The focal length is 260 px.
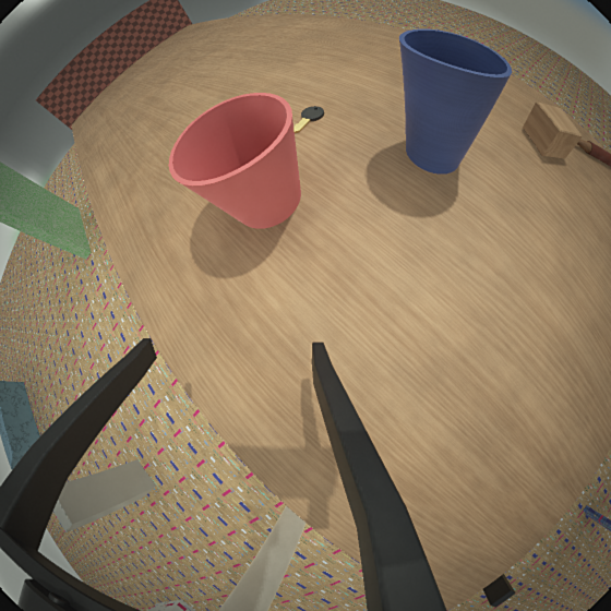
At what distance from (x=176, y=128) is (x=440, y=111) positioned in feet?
1.021

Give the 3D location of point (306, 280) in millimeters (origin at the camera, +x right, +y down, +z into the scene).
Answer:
(0, -17, 175)

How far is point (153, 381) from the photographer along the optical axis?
1.049 metres

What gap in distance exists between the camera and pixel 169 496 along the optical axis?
3.023 ft

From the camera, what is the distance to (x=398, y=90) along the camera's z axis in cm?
19.5

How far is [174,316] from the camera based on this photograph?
19.2 centimetres

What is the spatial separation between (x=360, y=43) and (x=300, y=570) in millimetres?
1663

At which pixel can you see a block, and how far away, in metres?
[540, 136], 0.139 metres

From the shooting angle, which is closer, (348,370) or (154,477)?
(348,370)

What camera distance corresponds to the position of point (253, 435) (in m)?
0.161

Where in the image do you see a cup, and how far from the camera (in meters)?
[234, 146], 0.165 meters

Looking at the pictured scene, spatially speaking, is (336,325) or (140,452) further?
(140,452)

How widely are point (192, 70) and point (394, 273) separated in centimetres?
50.5

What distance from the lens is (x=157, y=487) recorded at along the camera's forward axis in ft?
3.095

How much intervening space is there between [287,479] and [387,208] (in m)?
0.205

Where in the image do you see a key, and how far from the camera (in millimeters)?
(309, 117), 202 millimeters

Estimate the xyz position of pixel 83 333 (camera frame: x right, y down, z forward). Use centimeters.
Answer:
(-144.1, 18.1, 123.7)

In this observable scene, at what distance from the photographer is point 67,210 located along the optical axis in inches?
53.02

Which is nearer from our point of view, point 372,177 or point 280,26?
point 372,177

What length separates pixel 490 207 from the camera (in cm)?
15.6
